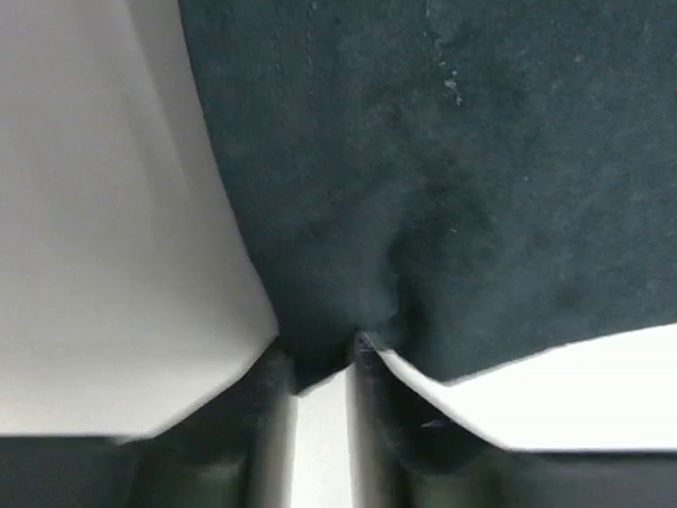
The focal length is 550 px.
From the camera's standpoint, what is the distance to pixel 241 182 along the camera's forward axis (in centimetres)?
12.3

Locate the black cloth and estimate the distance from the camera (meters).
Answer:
(476,149), 0.130 meters

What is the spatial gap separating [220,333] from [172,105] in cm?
6.1

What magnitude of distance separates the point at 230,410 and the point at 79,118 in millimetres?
64

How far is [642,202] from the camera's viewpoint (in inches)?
5.59

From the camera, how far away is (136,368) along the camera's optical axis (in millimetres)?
142

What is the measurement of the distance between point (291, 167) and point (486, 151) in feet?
0.150

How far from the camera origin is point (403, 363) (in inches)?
6.24

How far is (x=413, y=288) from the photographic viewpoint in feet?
0.483

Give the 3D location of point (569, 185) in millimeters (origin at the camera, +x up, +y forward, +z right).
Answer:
(17, 137, 57)

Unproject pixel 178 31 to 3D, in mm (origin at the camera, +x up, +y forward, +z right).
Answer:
(42, 102, -30)

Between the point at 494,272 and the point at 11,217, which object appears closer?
the point at 11,217

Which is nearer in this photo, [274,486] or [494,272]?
[274,486]

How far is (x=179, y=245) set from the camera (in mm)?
126

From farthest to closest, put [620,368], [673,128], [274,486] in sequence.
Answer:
1. [620,368]
2. [673,128]
3. [274,486]

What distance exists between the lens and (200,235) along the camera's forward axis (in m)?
0.126

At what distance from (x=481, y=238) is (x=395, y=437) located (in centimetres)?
7.5

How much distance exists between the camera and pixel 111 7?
9.7cm
